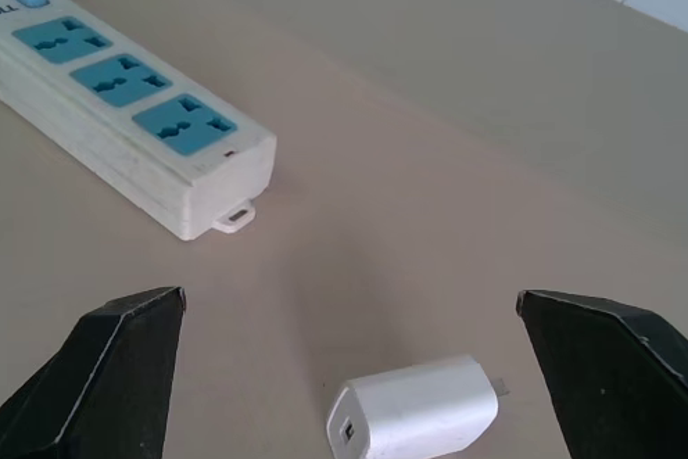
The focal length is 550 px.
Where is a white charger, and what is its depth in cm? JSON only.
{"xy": [411, 418], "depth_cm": 17.4}
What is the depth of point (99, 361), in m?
0.068
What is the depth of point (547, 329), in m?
0.094
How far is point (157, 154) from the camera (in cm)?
23.0
